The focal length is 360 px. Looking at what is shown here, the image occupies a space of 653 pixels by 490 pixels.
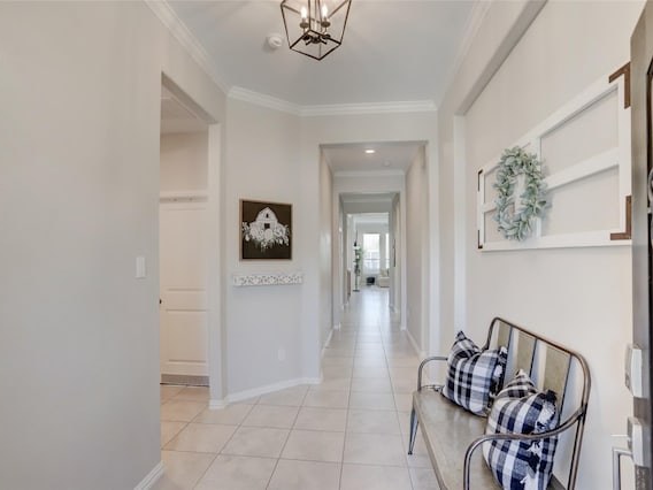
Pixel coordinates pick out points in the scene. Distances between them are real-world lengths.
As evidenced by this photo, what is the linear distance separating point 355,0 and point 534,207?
1570 millimetres

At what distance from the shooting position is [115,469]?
5.85ft

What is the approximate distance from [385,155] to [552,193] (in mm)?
3842

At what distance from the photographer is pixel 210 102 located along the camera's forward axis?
116 inches

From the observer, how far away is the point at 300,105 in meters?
3.63

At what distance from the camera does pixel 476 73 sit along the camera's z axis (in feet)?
7.72

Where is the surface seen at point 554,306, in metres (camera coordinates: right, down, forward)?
(0.96, 0.26, 1.52)

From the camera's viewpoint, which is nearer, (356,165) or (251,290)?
(251,290)

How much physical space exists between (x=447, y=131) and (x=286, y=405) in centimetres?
282

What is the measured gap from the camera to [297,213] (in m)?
3.68

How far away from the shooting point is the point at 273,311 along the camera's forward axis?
3512mm

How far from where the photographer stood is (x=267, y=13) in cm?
224

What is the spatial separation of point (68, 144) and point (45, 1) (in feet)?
1.72

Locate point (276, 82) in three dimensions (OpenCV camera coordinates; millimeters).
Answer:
(-439, -1428, 3151)

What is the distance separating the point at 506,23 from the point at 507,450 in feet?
6.50

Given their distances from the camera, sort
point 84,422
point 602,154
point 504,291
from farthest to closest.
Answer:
point 504,291 → point 84,422 → point 602,154

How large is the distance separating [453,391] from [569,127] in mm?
1518

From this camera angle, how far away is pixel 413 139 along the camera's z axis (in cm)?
363

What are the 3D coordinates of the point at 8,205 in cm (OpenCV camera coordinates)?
(-109, -14, 123)

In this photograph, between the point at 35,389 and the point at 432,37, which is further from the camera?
the point at 432,37

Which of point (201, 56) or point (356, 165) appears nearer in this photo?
point (201, 56)

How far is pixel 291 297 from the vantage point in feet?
11.9

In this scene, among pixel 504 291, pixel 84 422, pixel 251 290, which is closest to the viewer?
pixel 84 422
